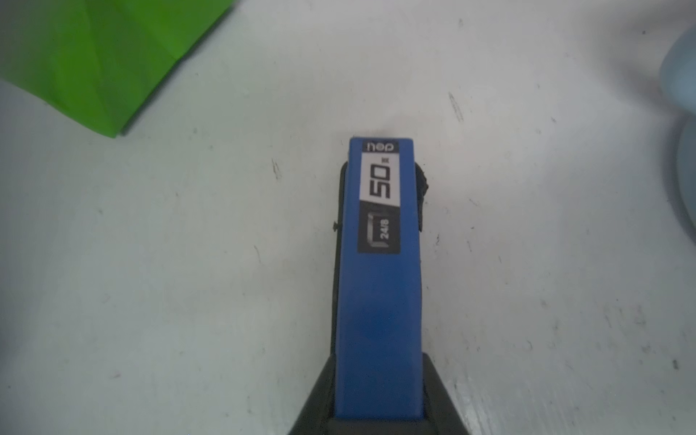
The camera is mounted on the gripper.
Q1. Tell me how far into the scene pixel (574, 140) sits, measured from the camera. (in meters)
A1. around 0.13m

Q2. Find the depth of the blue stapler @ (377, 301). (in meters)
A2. around 0.08m

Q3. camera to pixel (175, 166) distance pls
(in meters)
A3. around 0.13m

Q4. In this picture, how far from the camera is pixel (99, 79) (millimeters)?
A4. around 112mm

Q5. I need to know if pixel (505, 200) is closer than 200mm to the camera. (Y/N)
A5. Y

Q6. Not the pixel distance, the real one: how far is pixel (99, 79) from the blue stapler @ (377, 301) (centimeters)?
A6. around 16cm

